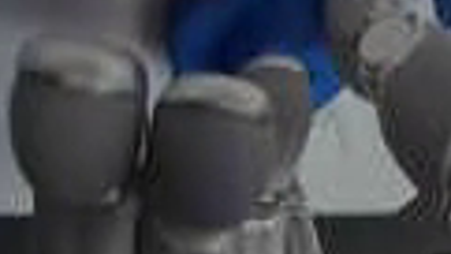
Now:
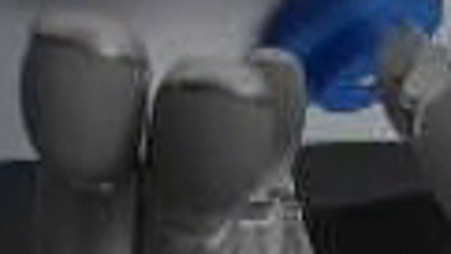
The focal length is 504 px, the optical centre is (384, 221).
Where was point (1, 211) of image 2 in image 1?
out of view
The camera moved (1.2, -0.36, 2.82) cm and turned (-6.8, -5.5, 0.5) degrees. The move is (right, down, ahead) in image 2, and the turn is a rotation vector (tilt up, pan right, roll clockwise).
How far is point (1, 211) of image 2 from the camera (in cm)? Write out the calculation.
Match in image 1: out of view, so can't triangulate
Estimated depth ≈ 17.7 cm
